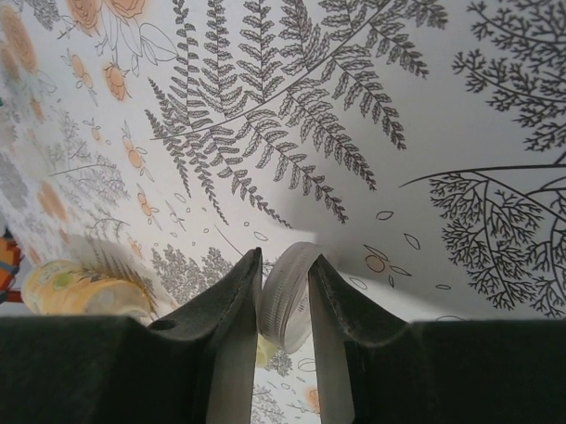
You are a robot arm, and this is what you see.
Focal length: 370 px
### Of the spot at (370, 228) and the spot at (518, 93), which one is farther from the camera?
The spot at (370, 228) is further away.

### Depth of the spot at (439, 305) from the viewer?
Estimated at 12.3 cm.

### For this image, determine the depth of the spot at (482, 40).
It's 8.2 cm away.

